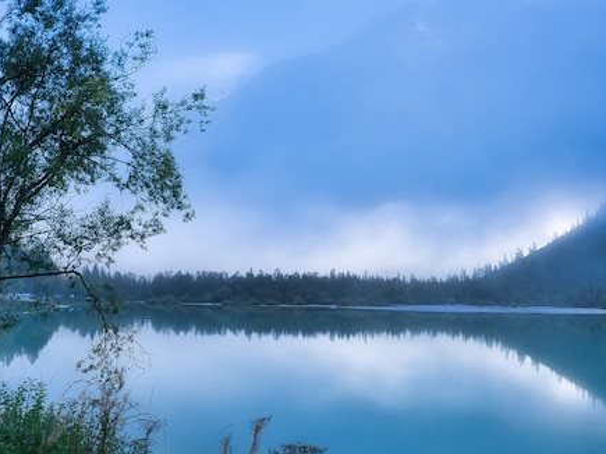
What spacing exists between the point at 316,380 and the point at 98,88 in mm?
22928

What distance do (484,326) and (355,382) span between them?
162 feet

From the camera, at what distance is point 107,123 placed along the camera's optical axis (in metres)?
11.7

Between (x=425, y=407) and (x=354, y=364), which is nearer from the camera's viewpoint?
(x=425, y=407)

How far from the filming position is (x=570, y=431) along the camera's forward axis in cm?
2171

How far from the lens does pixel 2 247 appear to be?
11.6 meters

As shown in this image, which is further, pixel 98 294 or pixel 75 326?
pixel 75 326

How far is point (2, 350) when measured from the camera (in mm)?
37855

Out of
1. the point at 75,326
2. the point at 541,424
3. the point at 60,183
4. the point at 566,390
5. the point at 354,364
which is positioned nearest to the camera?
the point at 60,183

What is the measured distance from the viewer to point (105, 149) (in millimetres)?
11871

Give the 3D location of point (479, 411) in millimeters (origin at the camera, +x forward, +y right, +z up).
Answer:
(24426, 6757, -7047)

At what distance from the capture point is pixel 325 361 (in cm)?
3997

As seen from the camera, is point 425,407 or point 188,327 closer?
point 425,407

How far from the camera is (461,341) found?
5551 cm

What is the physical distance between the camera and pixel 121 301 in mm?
12291

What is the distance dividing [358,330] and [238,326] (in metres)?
14.2

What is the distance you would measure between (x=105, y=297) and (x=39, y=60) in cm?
475

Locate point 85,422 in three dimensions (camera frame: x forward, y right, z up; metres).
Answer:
(6.88, -2.35, -2.11)

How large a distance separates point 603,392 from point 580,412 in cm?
590

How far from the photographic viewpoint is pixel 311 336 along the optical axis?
197 feet

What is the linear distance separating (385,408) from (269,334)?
3704 centimetres

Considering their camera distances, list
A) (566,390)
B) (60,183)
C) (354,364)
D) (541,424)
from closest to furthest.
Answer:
(60,183)
(541,424)
(566,390)
(354,364)

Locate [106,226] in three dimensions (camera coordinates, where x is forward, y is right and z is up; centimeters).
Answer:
(1230, -382, 1)
